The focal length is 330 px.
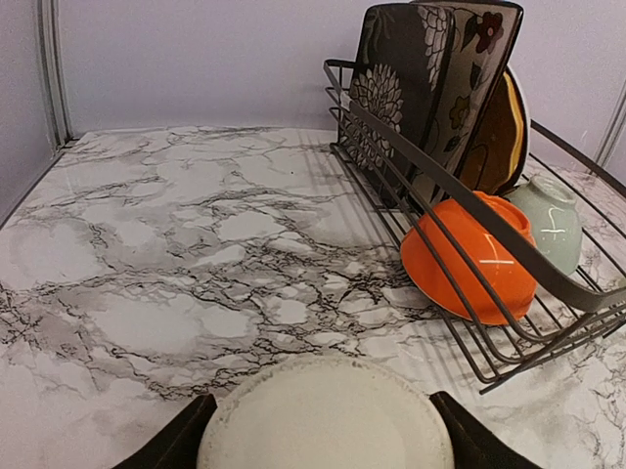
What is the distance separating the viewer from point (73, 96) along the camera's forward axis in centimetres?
40.4

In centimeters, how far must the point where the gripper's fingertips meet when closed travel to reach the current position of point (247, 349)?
10.9

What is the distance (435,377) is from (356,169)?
270 millimetres

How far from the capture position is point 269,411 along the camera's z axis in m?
0.077

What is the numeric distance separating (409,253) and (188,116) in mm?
417

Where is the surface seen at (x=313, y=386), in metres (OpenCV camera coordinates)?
(-0.001, 0.039, 0.083)

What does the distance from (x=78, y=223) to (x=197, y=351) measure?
18.5cm

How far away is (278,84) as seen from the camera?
18.39 inches

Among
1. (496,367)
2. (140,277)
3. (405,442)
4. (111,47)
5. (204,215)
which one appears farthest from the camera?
(111,47)

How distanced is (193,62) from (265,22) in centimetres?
12.2

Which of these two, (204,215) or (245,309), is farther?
(204,215)

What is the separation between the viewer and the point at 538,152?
0.617 metres

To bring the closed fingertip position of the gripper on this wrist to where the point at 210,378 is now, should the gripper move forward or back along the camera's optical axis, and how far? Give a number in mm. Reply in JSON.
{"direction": "forward", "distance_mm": 80}

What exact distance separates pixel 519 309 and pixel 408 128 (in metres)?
0.186

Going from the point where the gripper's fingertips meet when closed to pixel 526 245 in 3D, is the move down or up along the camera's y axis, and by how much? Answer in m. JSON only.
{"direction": "up", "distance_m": 0.051}

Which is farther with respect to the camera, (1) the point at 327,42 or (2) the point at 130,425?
(1) the point at 327,42

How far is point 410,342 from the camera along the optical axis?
21.2cm

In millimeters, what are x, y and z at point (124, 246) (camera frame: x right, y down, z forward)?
(-160, 4, 241)

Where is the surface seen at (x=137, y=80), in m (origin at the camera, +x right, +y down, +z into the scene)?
(-0.280, -0.249, 0.417)

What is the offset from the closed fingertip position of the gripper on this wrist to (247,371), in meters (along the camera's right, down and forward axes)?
(-0.042, 0.023, 0.087)

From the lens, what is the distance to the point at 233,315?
0.689 ft

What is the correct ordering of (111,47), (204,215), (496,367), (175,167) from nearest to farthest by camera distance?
1. (496,367)
2. (204,215)
3. (175,167)
4. (111,47)

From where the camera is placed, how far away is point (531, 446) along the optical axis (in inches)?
6.01

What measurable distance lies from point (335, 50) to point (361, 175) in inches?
8.71

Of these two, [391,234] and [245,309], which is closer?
[245,309]

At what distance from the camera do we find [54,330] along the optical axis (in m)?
0.169

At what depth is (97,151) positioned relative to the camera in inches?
14.24
